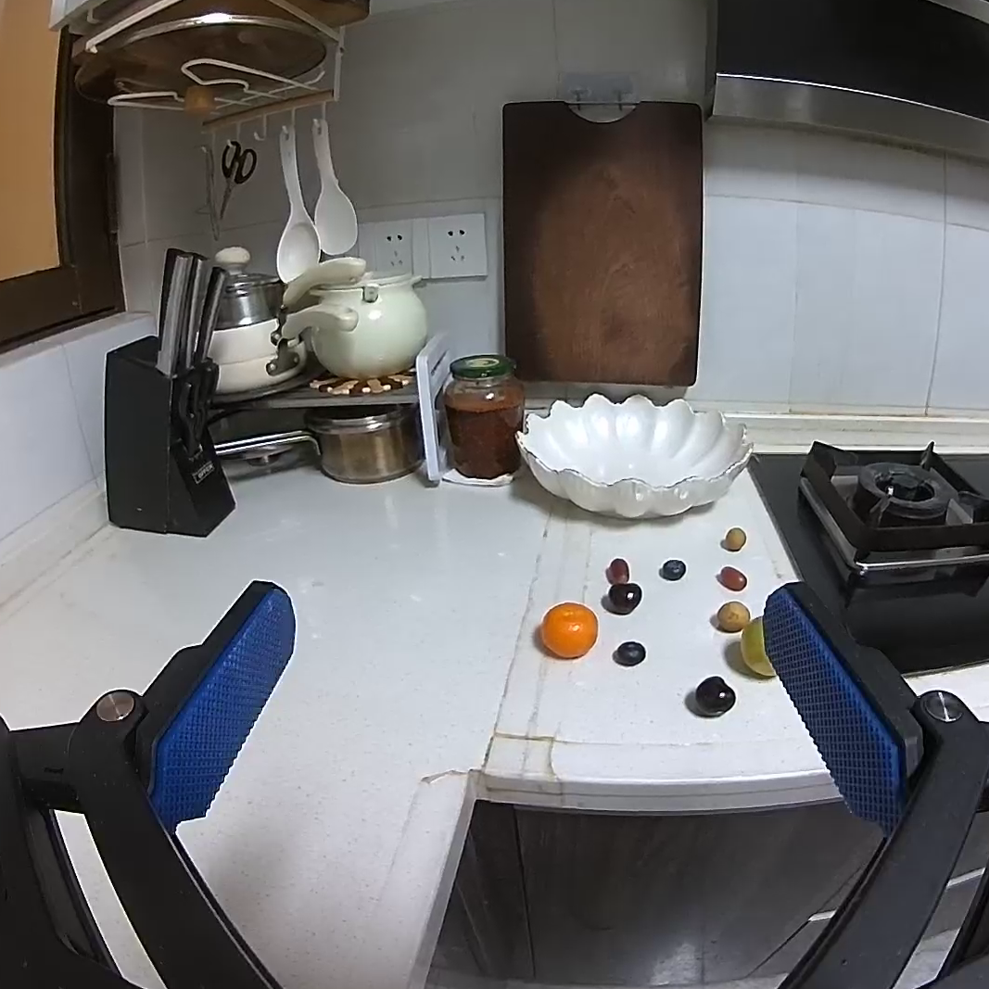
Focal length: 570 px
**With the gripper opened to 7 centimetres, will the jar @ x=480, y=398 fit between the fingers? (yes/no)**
No.

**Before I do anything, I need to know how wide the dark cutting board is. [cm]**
26.4 centimetres.

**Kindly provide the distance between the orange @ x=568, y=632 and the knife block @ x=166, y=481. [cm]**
47.9 centimetres.

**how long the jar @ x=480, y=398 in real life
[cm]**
15.5 centimetres.

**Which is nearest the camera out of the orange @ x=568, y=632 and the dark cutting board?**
The orange.

